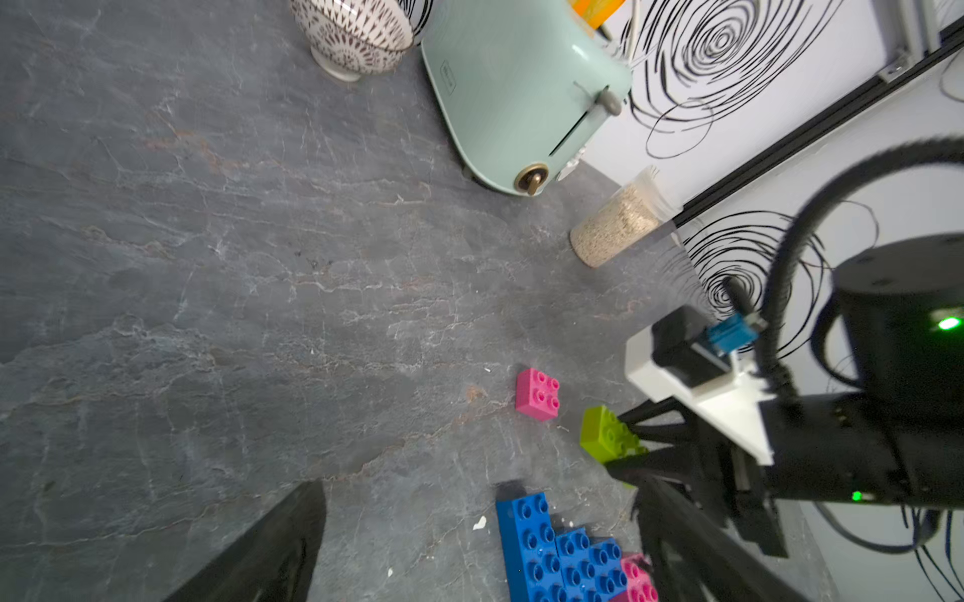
Input: Let's figure out how wide the pink brick located at <537, 390> is.
Output: 3.7 centimeters
Input: How much distance lies between the bowl located at <336, 30> and the pink brick located at <537, 390>, point to point?
Output: 32.1 centimeters
